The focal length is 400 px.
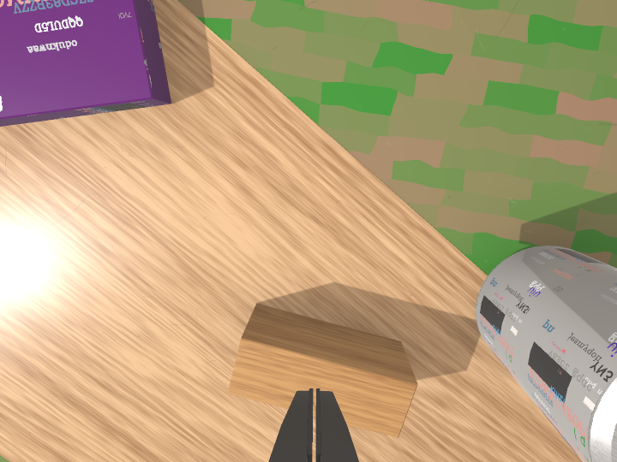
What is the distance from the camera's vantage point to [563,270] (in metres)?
0.184

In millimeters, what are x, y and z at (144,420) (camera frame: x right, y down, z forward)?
(-107, 124, 260)

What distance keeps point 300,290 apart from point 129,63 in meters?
0.149

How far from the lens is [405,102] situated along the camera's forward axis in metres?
0.212

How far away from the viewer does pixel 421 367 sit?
24.4 centimetres

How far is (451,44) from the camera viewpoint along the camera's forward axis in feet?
0.675

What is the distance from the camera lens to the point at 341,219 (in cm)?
22.7

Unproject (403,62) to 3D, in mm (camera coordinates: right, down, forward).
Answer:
(50, -88, 208)

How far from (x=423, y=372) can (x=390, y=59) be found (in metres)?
0.183

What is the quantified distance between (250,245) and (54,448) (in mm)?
198

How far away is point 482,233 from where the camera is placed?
225 mm

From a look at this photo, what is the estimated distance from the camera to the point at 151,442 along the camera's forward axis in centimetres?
26.3

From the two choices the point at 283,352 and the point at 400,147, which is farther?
the point at 400,147

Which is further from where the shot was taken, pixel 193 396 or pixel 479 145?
pixel 193 396

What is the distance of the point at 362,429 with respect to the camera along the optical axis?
254mm

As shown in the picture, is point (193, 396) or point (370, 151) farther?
point (193, 396)

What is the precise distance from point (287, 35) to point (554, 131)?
0.151 metres

